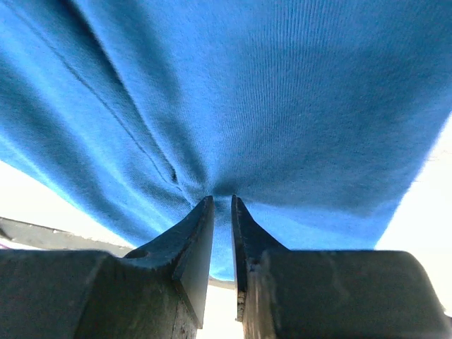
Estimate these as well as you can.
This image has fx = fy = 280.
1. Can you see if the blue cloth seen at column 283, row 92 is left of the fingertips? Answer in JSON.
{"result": false}
